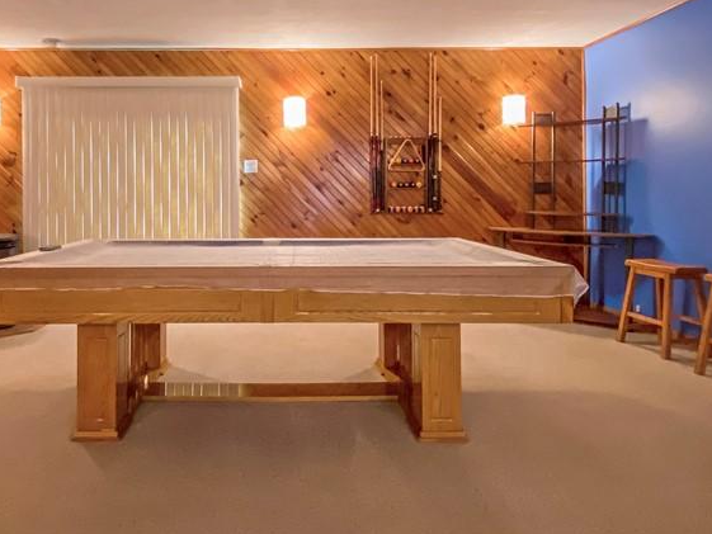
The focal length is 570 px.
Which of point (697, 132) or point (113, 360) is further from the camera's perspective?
point (697, 132)

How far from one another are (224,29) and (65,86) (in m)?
1.76

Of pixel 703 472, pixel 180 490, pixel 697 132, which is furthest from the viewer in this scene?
pixel 697 132

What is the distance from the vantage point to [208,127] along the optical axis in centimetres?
538

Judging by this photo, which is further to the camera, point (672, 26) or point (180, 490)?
point (672, 26)

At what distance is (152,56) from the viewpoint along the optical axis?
17.3 ft

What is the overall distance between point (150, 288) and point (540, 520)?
5.48ft

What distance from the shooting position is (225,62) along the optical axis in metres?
5.36

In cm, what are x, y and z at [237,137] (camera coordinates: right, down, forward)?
(-118, -129, 544)

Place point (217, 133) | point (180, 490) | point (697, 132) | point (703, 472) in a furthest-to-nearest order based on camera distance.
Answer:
point (217, 133)
point (697, 132)
point (703, 472)
point (180, 490)

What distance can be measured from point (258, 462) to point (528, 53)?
16.1 ft

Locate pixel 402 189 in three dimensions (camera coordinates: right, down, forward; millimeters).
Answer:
(435, -802, 5791)

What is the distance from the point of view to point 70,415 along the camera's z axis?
2868 millimetres

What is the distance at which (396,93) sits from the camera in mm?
5647

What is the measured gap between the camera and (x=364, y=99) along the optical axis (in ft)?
18.4

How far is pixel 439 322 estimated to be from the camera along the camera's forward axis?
2.60 metres

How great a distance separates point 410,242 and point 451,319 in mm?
1294

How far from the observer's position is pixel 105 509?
2074 mm

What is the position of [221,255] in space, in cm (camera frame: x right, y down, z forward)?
(-69, -7, 285)

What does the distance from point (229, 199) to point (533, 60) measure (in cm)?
334

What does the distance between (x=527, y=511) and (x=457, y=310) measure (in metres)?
0.75

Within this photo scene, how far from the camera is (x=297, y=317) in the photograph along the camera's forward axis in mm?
2450

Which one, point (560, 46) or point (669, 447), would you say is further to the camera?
point (560, 46)
